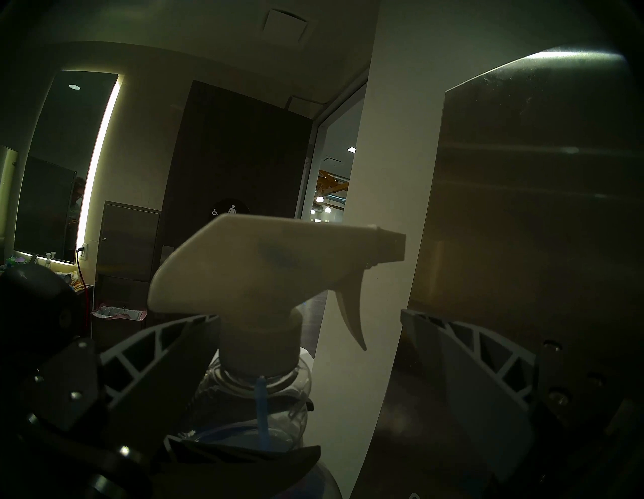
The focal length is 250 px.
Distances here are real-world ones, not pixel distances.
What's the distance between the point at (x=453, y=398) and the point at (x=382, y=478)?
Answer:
26 centimetres.
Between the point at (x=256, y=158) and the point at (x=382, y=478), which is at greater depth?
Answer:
The point at (x=256, y=158).
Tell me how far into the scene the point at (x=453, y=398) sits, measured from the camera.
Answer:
7 centimetres.
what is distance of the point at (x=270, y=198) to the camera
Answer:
177 centimetres.
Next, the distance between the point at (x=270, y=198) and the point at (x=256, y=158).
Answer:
29 centimetres.
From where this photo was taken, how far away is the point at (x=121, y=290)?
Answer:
160 centimetres.
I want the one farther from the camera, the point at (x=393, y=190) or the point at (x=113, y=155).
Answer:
The point at (x=113, y=155).
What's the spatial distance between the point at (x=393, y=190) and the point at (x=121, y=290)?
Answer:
201 centimetres.
